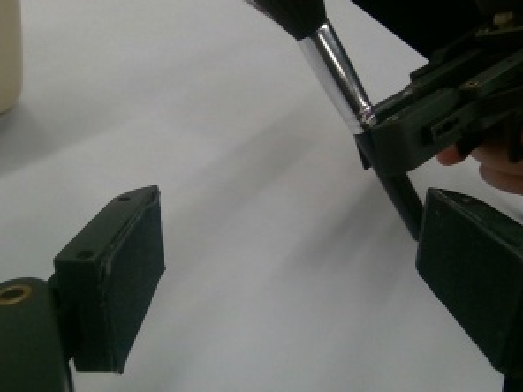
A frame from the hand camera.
Question: How long would the brush ferrule be if I held it up to a ruler?
Answer: 4.4 centimetres

Question: Any idea how wide the brush ferrule is?
Answer: 1.2 centimetres

